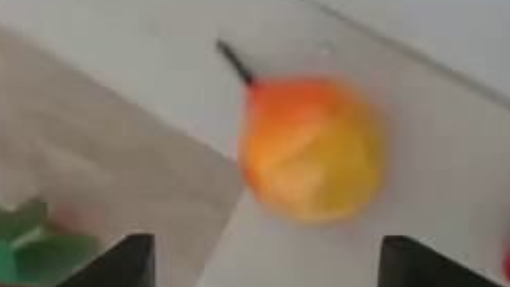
Prompt: If the robot picked up the strawberry at x=9, y=254, would it need to carry it left or right to reach the orange-yellow fruit at x=312, y=141?
Response: right

Prompt: Does the orange-yellow fruit at x=312, y=141 come in narrower than 4.8 cm?
Response: yes

Prompt: with the orange-yellow fruit at x=312, y=141 as reference, is the strawberry at x=9, y=254 up or down in the image
Response: down

